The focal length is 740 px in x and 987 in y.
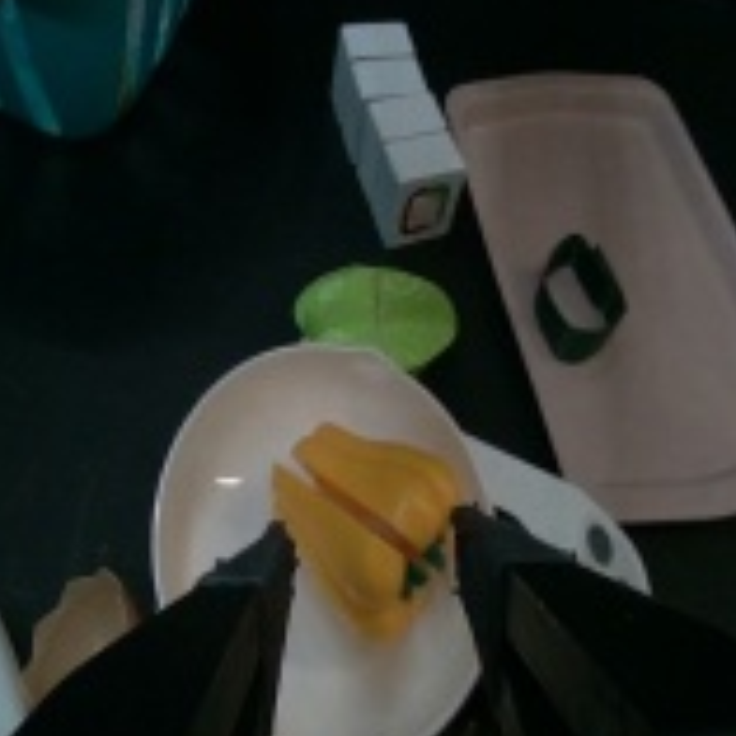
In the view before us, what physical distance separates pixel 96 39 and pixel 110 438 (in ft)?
0.492

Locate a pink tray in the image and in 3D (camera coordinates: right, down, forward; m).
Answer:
(696,349), at (0.177, -0.007, 0.406)

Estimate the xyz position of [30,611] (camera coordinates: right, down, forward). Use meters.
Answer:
(-0.132, 0.072, 0.278)

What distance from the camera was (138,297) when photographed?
0.358 meters

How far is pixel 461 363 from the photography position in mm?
368

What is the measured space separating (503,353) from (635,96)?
7.60 inches

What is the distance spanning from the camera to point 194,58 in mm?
444

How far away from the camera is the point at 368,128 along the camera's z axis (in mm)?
401

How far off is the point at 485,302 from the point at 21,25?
0.250 m

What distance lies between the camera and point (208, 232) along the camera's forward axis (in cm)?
38.5

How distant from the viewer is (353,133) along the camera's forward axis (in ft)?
1.379

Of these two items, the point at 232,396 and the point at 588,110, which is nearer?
the point at 232,396

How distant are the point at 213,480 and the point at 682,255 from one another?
30.3 cm

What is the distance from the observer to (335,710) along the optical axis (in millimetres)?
241

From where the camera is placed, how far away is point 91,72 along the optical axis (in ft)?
1.216

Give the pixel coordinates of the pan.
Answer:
[307, 583]

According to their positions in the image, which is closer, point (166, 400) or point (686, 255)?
point (166, 400)

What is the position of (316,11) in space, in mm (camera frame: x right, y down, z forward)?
(-34, -172, 484)

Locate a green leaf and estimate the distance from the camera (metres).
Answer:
(382, 311), 0.343 metres
